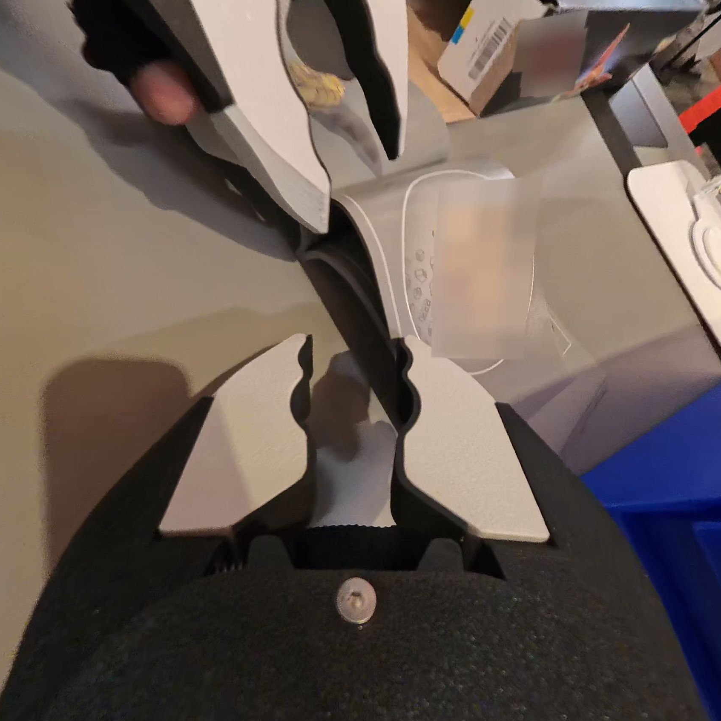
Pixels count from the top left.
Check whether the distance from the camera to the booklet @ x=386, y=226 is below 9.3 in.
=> Yep.
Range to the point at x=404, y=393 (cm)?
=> 10.4 cm.
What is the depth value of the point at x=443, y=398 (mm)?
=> 96 mm.
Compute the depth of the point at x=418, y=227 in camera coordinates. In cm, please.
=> 15.1 cm.
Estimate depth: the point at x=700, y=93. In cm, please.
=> 287.6 cm.
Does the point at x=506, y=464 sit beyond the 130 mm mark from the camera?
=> Nope.
